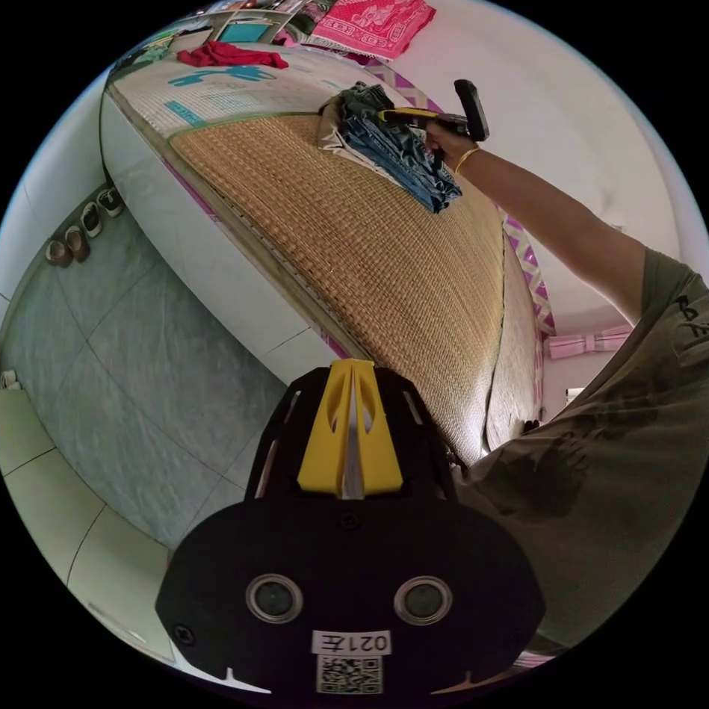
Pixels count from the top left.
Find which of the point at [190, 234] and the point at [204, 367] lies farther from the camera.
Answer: Farther: the point at [204, 367]
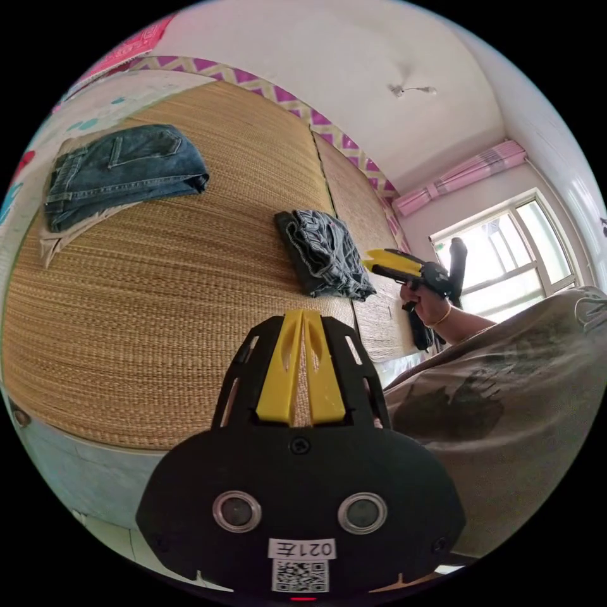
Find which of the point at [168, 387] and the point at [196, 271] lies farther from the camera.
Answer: Farther: the point at [196, 271]
